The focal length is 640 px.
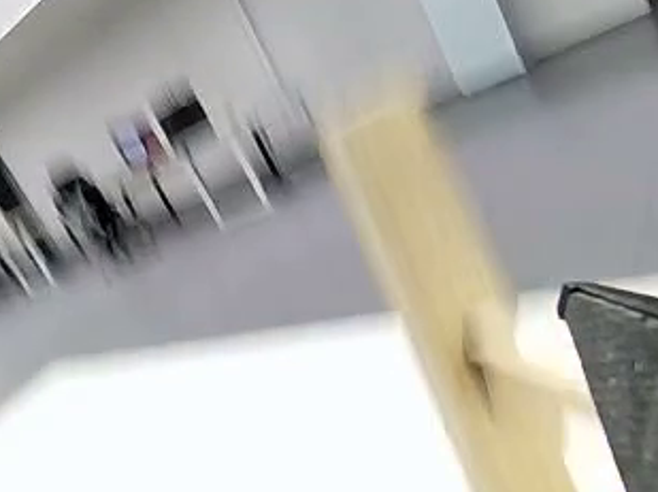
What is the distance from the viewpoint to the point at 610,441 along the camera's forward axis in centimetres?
9.0

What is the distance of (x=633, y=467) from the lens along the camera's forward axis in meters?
0.09

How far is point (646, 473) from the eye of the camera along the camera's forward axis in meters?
0.08

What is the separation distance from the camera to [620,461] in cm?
8.8

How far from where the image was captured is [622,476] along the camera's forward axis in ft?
0.29

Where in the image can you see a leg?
(439, 318)

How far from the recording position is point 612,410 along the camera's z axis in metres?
0.09
